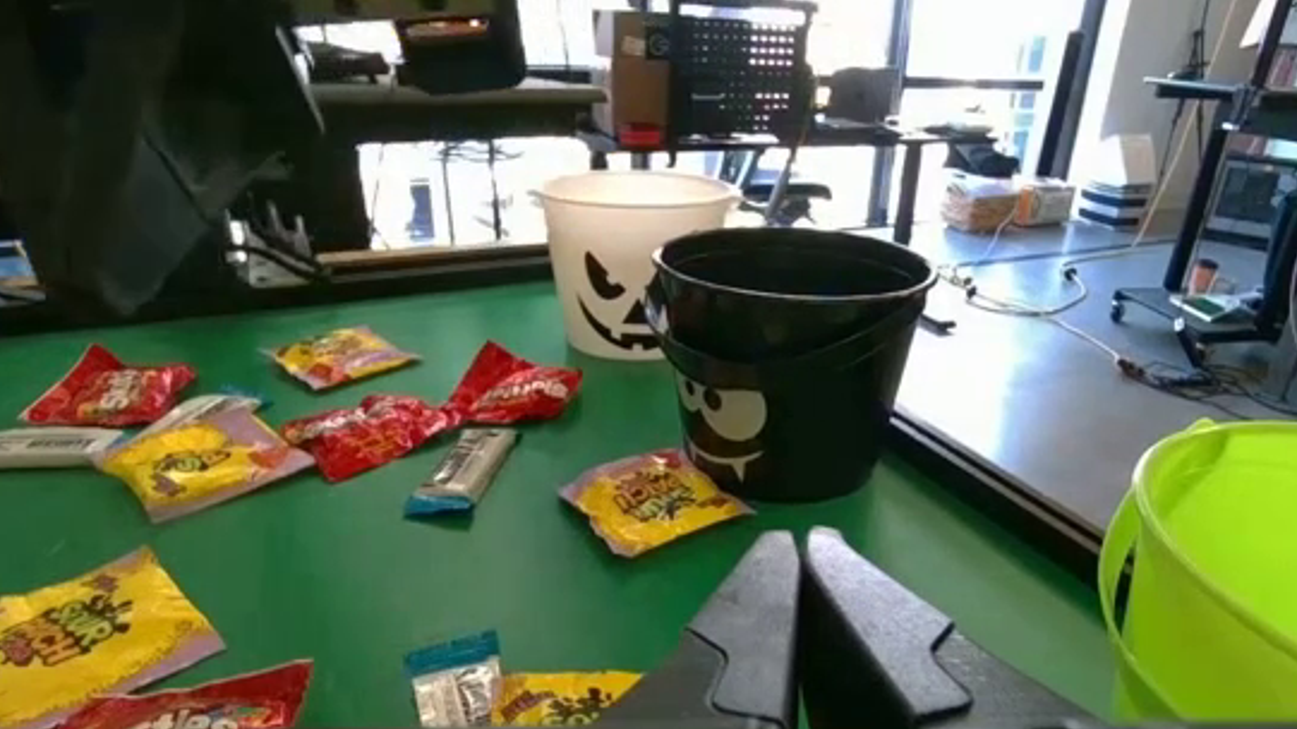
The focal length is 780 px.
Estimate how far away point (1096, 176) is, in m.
5.077
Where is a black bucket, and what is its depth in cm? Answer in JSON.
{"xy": [789, 358], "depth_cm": 35.7}
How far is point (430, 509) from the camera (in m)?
0.388
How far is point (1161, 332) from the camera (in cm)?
343.1
